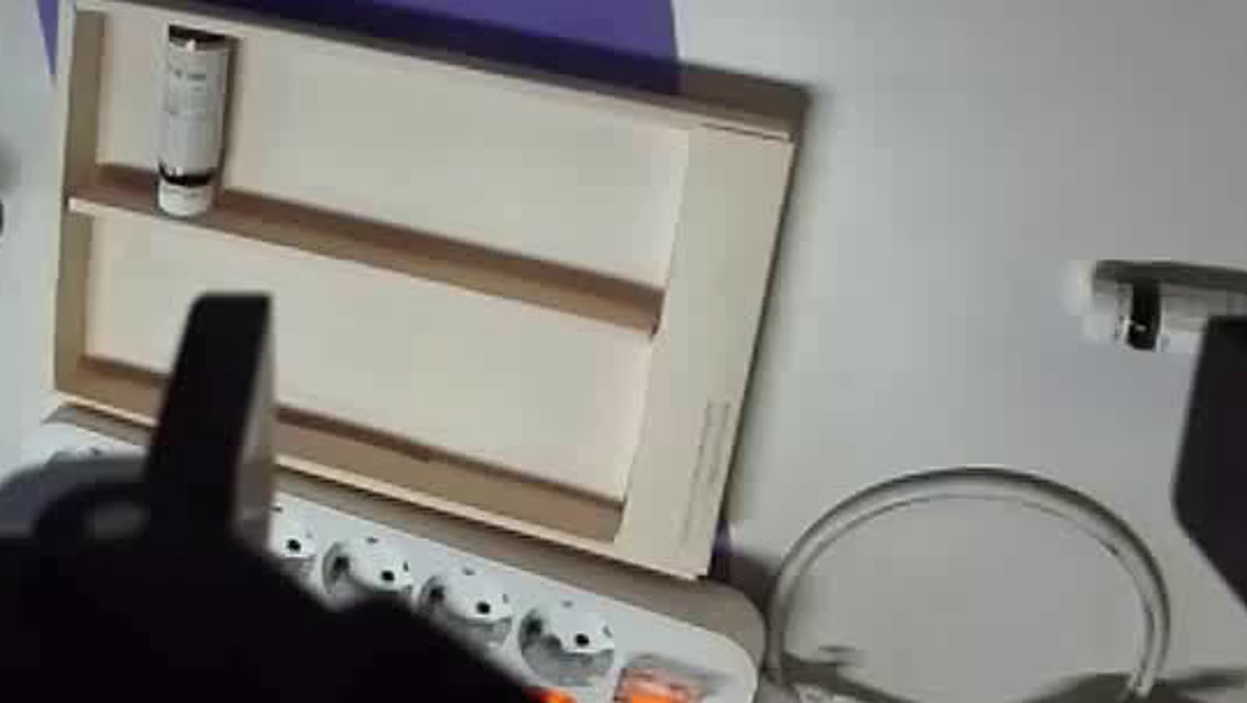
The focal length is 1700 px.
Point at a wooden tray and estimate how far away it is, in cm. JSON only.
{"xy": [497, 228], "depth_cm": 66.4}
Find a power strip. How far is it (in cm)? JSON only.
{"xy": [631, 646], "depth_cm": 66.6}
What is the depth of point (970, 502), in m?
0.649
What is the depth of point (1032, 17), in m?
0.589
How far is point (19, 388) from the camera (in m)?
0.758
